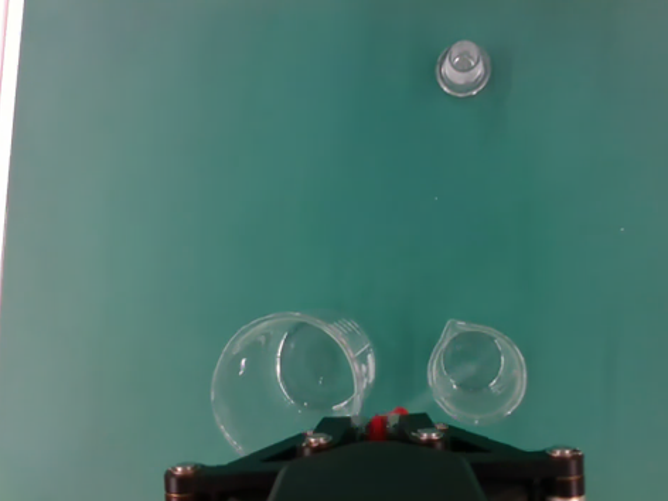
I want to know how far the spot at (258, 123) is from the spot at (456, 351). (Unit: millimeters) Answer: 224
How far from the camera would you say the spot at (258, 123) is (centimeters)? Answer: 48.7
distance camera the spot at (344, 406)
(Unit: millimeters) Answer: 460
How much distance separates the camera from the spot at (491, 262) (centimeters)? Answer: 45.0
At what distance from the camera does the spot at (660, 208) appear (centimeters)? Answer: 43.0
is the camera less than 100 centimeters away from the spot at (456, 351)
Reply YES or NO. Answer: YES
